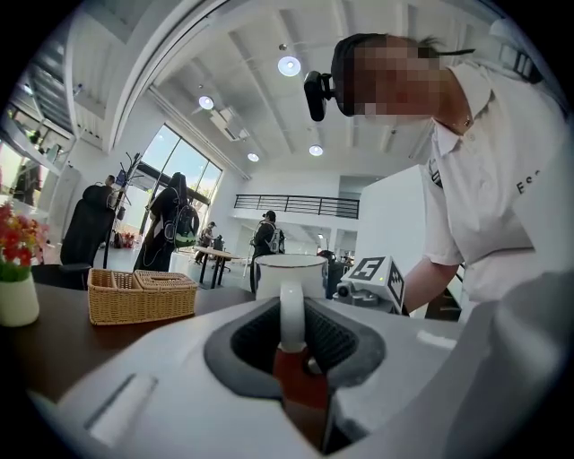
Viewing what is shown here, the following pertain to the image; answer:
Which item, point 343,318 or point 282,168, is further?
point 282,168

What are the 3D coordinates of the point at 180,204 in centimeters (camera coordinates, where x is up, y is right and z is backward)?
(25.2, -103.6, -109.6)

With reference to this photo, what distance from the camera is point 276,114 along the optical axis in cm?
382.9

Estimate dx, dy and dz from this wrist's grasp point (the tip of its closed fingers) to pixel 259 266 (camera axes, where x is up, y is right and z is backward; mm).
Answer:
(23, -31, 1)

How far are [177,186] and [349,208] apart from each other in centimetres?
465.7

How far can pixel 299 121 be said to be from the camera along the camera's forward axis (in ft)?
13.42

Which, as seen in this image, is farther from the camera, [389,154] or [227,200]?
[227,200]

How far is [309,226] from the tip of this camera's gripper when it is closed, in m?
4.89

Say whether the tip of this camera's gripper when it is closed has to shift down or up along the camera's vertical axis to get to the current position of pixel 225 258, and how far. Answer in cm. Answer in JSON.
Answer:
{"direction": "down", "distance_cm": 56.6}

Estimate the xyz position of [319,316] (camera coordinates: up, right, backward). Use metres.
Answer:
(-0.055, 0.020, -0.075)

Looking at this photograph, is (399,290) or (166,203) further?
(166,203)

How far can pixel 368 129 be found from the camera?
3.67 m

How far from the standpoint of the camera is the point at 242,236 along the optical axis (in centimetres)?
621.2

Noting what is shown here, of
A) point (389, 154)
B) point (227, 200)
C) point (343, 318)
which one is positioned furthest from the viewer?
point (227, 200)

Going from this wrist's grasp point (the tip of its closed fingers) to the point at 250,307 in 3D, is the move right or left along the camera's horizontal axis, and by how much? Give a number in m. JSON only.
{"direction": "left", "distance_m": 0.033}

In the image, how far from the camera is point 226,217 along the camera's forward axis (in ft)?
19.55

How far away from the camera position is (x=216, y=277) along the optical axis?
8.673 ft

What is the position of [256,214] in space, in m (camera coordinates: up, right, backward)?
(0.700, -1.371, -5.763)

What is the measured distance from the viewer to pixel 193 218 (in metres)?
1.23

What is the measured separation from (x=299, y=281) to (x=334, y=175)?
221.28 inches

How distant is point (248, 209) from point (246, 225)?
842mm

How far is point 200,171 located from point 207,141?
1.25 meters

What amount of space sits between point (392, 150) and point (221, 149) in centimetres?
671.5

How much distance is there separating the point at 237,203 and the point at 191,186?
7.415 feet

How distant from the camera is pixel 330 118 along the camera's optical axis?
3.77 m

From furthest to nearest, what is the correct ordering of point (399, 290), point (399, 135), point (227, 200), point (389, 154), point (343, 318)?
point (227, 200) > point (389, 154) > point (399, 135) > point (399, 290) > point (343, 318)

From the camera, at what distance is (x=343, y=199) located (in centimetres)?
458.7
